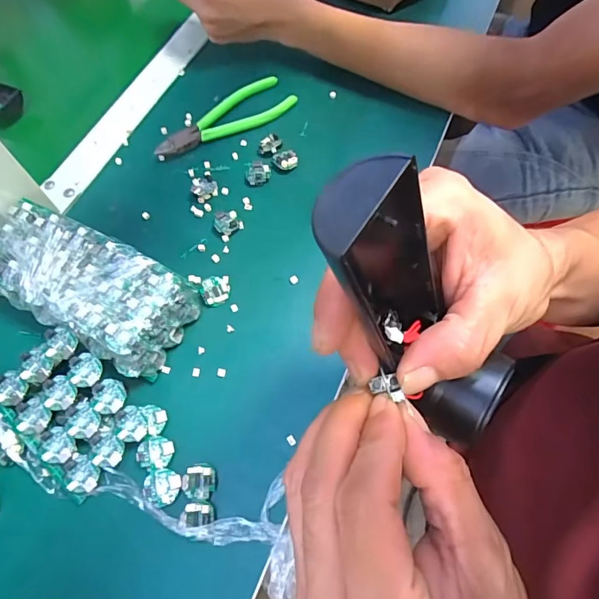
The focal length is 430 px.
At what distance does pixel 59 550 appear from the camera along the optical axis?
0.973ft

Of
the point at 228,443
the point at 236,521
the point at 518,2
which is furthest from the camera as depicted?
the point at 518,2

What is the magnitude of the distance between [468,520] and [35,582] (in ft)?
0.960

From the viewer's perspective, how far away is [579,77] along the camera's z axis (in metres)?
0.385

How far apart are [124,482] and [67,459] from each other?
0.043m

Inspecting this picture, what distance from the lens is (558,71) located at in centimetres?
38.2

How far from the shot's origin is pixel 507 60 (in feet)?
1.260

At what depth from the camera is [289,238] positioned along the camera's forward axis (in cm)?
39.0

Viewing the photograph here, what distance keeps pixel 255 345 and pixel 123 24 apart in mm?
1257

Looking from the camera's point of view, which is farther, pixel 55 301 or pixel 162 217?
pixel 162 217

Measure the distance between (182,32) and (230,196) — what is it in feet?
0.794

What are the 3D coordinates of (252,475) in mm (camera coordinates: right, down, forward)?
(-33, 126, 305)

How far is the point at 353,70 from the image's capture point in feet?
1.501

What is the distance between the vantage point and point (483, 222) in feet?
0.584

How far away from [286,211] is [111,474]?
0.258 metres

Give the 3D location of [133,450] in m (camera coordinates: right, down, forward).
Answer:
(-0.118, 0.108, 0.307)

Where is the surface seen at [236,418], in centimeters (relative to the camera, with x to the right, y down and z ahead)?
(-4.7, 8.9, 32.3)

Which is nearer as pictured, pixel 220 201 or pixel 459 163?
pixel 220 201

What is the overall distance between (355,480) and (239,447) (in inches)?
7.23

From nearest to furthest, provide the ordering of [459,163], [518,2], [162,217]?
[162,217] < [459,163] < [518,2]

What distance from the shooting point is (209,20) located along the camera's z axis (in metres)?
0.444

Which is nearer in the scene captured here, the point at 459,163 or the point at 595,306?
the point at 595,306

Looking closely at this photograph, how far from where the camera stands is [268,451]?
313 mm
